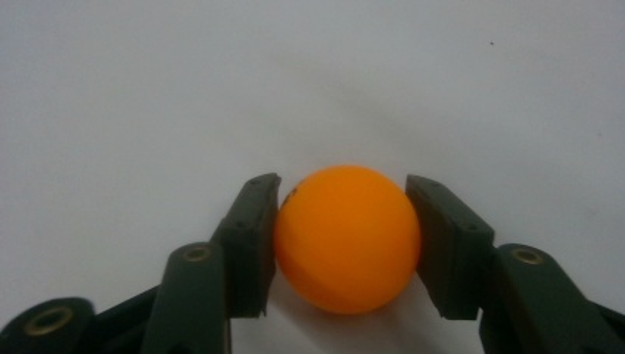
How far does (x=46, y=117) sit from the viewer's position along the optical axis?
0.452 ft

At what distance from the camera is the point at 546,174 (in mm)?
129

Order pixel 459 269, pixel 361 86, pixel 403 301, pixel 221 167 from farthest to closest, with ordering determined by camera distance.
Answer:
pixel 361 86 → pixel 221 167 → pixel 403 301 → pixel 459 269

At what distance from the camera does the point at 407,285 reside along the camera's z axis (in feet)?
0.355

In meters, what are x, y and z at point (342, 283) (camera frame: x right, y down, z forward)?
(0.007, 0.025, 0.073)

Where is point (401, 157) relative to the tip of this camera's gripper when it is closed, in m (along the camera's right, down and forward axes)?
(0.028, -0.015, 0.020)

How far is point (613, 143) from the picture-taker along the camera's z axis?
13.7 cm

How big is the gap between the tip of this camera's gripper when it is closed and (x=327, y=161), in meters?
0.022

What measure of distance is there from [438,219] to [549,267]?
0.074ft

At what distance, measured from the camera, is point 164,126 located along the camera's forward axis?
137 mm

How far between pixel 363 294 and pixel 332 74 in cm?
10.9

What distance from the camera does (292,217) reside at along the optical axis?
0.255ft

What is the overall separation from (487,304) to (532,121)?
0.359ft

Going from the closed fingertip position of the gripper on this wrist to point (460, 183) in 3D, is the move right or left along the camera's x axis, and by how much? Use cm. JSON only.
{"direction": "right", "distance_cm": 5.0}

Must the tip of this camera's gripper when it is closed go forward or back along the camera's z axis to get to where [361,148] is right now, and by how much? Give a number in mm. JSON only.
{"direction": "forward", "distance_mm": 21}

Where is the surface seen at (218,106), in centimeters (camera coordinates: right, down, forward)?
(-4.1, -3.1, 14.2)

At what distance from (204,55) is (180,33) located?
22 mm

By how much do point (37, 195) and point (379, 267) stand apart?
5.10 inches

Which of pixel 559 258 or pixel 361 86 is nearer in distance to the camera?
pixel 559 258

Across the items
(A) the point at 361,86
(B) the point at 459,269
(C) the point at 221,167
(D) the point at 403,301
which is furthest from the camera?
(A) the point at 361,86

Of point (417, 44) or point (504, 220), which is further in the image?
point (417, 44)

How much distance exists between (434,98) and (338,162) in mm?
57

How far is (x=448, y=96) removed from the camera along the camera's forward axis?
0.148 metres

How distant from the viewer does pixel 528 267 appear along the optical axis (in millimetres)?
61

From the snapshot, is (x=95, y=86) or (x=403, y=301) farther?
(x=95, y=86)

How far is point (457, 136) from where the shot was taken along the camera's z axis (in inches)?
5.41

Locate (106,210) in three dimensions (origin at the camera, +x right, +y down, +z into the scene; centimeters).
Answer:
(-7.6, 1.2, 11.9)
